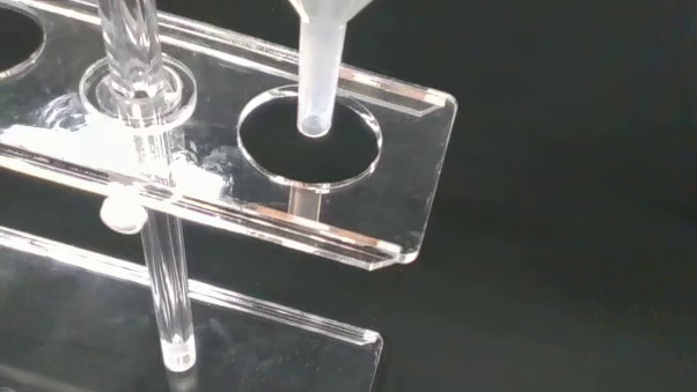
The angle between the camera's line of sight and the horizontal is 48 degrees.
